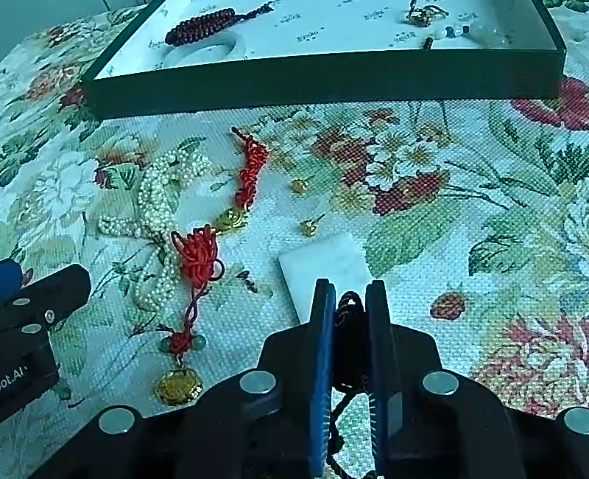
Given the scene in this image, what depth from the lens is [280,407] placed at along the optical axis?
7.6 cm

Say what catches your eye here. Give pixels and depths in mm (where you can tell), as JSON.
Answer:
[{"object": "green tray", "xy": [328, 75], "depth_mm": 257}, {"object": "dark braided cord", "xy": [335, 441]}]

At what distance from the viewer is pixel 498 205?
0.20 meters

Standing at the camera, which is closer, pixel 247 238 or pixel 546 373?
pixel 546 373

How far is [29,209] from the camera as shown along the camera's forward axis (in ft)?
0.91

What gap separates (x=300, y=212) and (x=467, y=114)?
116 millimetres

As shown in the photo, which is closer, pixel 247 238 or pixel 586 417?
pixel 586 417

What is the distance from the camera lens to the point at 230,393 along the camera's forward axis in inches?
2.91

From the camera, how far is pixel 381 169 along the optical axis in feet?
0.76

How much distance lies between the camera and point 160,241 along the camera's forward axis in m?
0.23

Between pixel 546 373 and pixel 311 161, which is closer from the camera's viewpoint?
pixel 546 373

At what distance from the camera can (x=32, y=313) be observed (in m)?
0.14

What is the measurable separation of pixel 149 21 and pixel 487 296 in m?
0.37

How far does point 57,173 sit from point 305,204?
7.56 inches

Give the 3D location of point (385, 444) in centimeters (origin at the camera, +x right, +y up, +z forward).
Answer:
(1.3, -3.3, 6.5)

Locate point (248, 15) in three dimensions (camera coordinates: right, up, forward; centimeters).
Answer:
(-4.6, 19.9, 37.2)

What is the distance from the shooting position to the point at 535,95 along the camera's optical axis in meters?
0.24

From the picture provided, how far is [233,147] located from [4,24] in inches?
24.85
